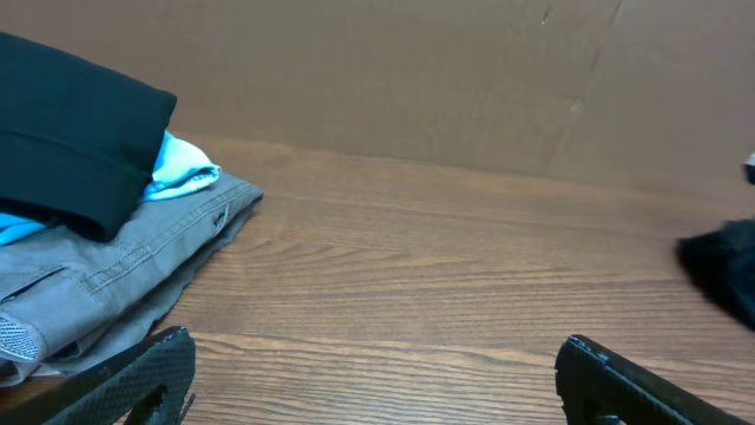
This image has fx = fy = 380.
Where should a text box go to avoid covering the black fabric at pixel x=85, y=117, right or left? Answer: right
Which side of the image has the black fabric at pixel x=85, y=117 in it, left or right? Answer: left
Panning which way, left or right, would be sensible if you want the grey garment at pixel x=74, y=279 centred in the shot? Answer: left
